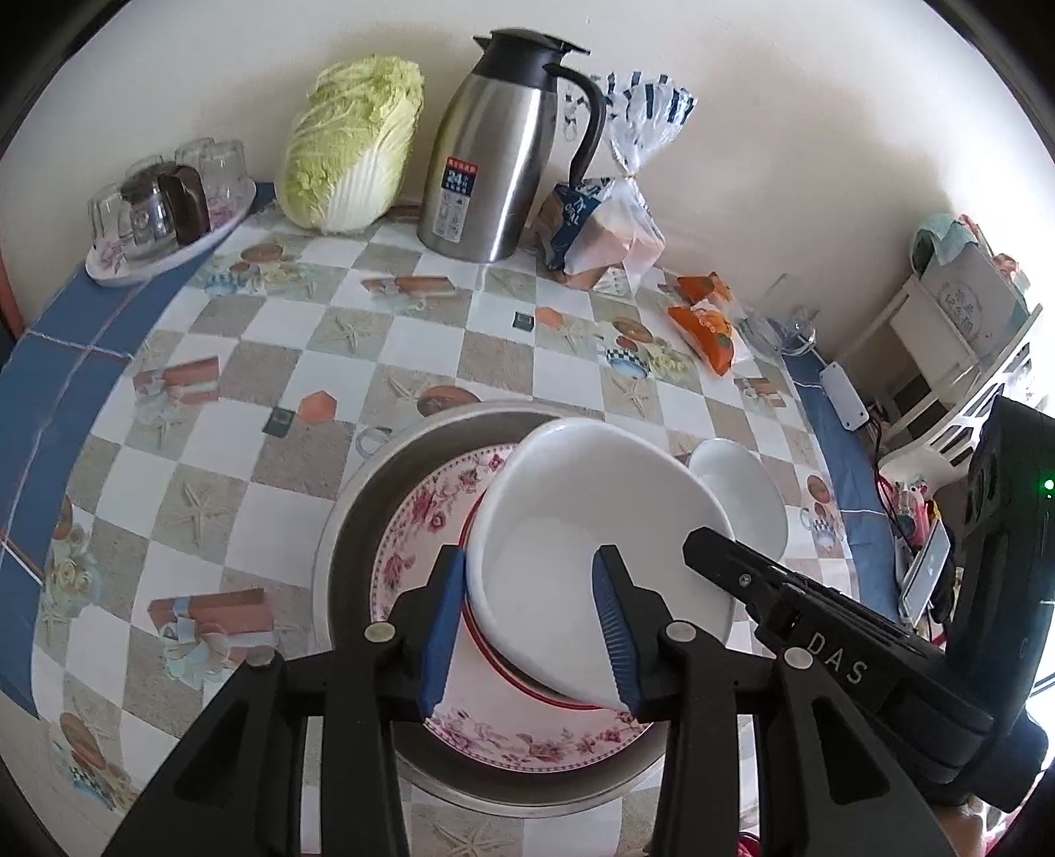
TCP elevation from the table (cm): 12.6
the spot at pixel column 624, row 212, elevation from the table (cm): 10.9
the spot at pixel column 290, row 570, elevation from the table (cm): 0.0
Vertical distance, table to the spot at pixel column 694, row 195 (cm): 13.2
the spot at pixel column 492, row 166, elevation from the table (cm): 11.4
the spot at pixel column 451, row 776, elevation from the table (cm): 6.1
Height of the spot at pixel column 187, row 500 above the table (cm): 0.0
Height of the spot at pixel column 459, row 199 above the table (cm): 7.1
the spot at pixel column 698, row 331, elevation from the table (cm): 2.5
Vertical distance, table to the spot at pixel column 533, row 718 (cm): 3.5
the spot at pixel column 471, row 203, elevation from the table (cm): 6.9
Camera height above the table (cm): 25.0
